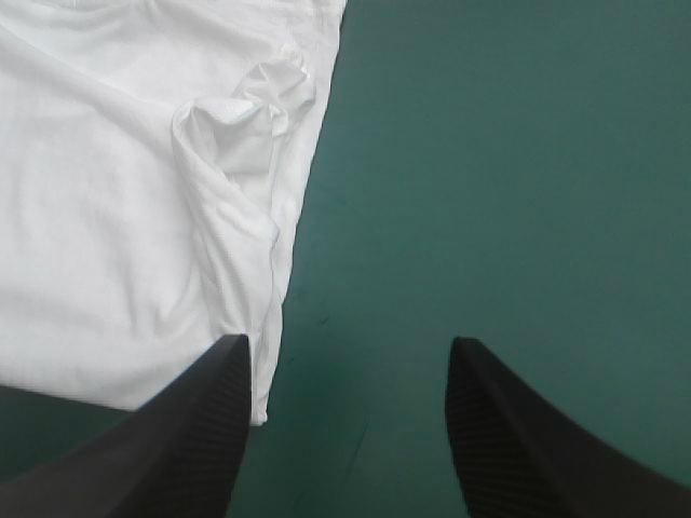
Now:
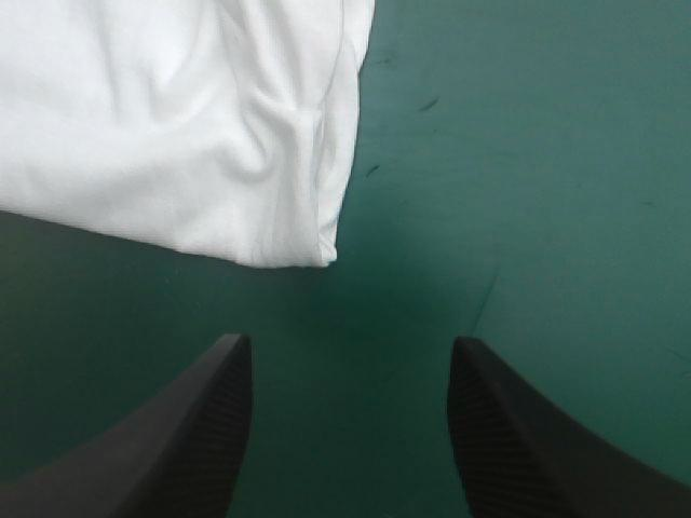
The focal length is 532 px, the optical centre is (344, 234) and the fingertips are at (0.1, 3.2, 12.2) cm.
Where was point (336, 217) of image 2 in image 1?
[267, 392]
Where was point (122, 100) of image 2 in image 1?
[137, 325]
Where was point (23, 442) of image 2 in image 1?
out of view
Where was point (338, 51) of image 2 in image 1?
[271, 296]
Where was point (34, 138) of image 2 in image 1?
[79, 350]
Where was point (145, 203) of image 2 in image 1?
[148, 388]
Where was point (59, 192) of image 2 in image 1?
[94, 384]
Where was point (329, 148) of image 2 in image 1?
[264, 349]
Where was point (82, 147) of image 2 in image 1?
[110, 355]
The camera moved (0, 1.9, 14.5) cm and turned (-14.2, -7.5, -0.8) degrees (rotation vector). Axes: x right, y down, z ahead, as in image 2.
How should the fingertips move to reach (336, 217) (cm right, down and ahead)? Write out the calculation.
Same point in image 1: (267, 392)
Lens distortion: small
With the camera's turn undone = (267, 392) rotated by (14.2, 7.5, 0.8) degrees = (338, 254)
Shift in y = 254 - 217 = 37 px
Pixels from centre = 254 - 234 = 20 px
Depth = (focal length * move down - pixels from centre * move ahead) / shift = (532 * 1.9 - 20 * 14.5) / 37 = (1010.8 - 290) / 37 = 720.8 / 37 = 19.5 cm
Right of the camera = (x - centre x) * depth / focal length = (336 - 344) * 19.5 / 532 = -0.3 cm
Down from the camera = (y - centre y) * depth / focal length = (217 - 234) * 19.5 / 532 = -0.6 cm
From the fingertips = (right, down, depth) - fingertips = (-0.3, -0.6, 19.5) - (0.1, 3.2, 12.2) = (-0.4, -3.8, 7.3) cm
Between the fingers? no
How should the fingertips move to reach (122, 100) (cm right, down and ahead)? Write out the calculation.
Same point in image 1: (137, 325)
Lens distortion: small
With the camera's turn undone = (137, 325) rotated by (14.2, 7.5, 0.8) degrees = (215, 189)
Shift in x = 215 - 122 = 93 px
Pixels from centre = 215 - 344 = -129 px
Depth = (focal length * move right - pixels from centre * move ahead) / shift = (532 * 0 - (-129) * 14.5) / 93 = (0 - (-1870.5)) / 93 = 1870.5 / 93 = 20.1 cm
Right of the camera = (x - centre x) * depth / focal length = (122 - 344) * 20.1 / 532 = -8.4 cm
Down from the camera = (y - centre y) * depth / focal length = (100 - 234) * 20.1 / 532 = -5.1 cm
From the fingertips = (right, down, depth) - fingertips = (-8.4, -5.1, 20.1) - (0.1, 3.2, 12.2) = (-8.5, -8.3, 7.9) cm
Between the fingers? no
